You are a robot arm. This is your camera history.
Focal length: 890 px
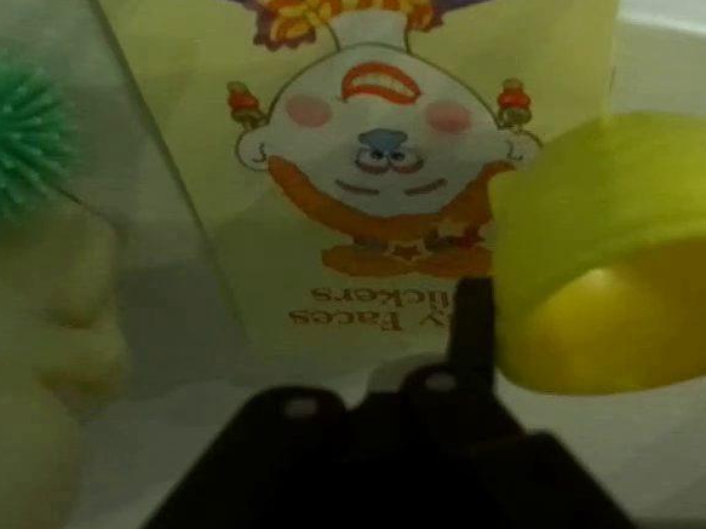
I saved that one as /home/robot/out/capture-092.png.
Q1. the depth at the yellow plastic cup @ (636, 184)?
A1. 5.1in

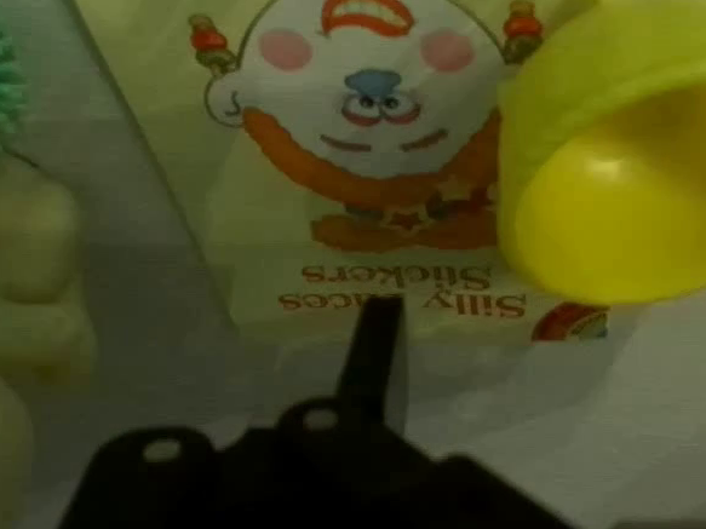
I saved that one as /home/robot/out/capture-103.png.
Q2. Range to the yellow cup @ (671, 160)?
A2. 6.4in

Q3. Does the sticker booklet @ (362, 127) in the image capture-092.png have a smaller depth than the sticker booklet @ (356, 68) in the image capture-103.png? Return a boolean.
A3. false

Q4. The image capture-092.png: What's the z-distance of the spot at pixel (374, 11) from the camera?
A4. 6.8in

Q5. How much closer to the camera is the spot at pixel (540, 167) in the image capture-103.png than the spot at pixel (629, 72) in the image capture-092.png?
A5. 1.2in

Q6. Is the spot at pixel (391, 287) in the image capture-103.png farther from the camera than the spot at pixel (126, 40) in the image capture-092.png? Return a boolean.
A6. true

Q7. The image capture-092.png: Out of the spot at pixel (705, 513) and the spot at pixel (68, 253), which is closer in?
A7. the spot at pixel (68, 253)

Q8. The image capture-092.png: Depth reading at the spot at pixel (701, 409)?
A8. 11.6in

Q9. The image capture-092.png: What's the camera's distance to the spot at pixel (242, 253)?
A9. 9.8in

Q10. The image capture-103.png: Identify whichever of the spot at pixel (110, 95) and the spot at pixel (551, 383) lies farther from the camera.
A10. the spot at pixel (551, 383)

